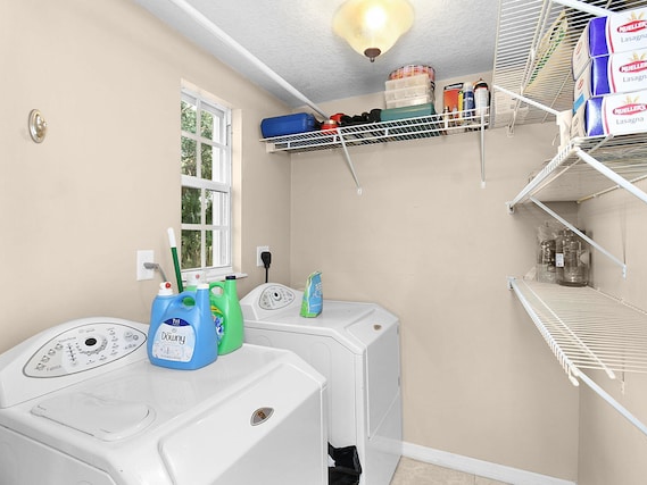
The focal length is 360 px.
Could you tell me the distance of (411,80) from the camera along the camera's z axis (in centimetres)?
214

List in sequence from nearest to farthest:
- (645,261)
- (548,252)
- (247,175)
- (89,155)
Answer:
(645,261) < (89,155) < (548,252) < (247,175)

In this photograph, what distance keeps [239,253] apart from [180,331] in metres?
1.10

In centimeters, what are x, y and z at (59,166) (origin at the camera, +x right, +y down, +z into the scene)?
(-98, -28, 135)

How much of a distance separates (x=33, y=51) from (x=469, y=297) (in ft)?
8.06

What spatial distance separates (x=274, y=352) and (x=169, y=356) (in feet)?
1.23

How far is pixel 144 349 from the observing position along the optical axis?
137 centimetres

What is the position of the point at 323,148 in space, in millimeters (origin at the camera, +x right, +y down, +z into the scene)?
(0, -700, 2680)

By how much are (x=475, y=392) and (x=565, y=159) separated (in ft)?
6.44

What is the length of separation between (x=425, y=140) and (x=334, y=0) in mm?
1124

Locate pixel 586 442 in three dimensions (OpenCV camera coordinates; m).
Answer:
(1.41, 1.07, 1.94)

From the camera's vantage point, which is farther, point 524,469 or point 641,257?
point 524,469

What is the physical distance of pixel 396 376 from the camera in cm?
232

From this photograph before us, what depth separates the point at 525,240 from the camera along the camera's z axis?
2.21m

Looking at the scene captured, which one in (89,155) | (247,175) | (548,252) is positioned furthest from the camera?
(247,175)

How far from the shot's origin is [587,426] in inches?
76.2

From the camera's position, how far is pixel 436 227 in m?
2.42

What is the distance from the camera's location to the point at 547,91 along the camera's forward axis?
152 cm

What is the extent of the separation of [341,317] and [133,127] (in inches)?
55.6

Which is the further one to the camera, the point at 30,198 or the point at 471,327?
the point at 471,327

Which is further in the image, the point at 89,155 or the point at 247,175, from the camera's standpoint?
the point at 247,175

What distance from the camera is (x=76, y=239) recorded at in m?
1.40

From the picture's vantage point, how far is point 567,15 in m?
1.09
